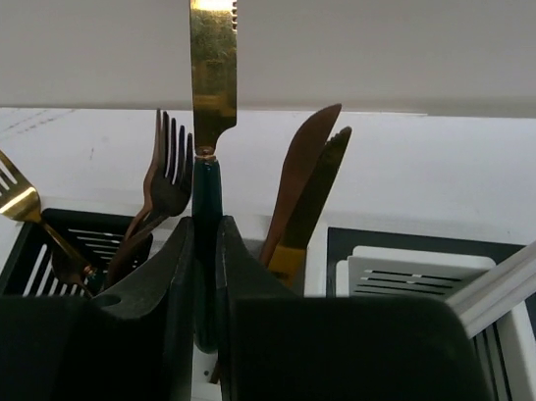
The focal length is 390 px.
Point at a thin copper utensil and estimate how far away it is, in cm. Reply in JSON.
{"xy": [310, 138], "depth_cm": 18.1}
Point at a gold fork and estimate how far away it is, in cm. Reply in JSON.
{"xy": [16, 199], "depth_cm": 23.0}
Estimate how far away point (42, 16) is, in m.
0.370
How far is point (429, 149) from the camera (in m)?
0.381
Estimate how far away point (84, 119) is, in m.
0.466
